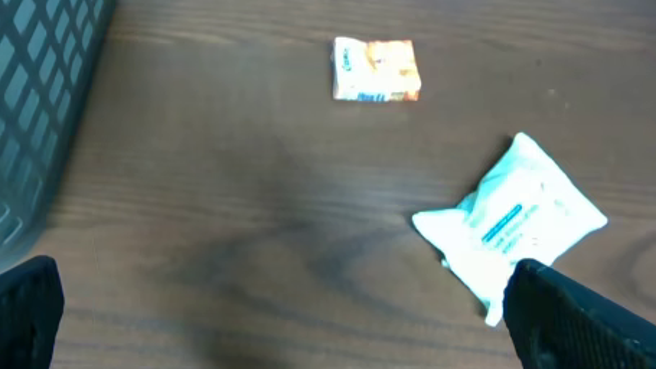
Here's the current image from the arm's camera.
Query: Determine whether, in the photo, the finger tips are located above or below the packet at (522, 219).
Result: below
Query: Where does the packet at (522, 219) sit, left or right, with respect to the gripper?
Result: right
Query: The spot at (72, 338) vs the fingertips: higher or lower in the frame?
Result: lower
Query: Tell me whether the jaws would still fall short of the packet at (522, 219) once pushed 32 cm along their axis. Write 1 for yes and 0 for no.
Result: 0
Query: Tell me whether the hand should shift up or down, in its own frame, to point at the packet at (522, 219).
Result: down
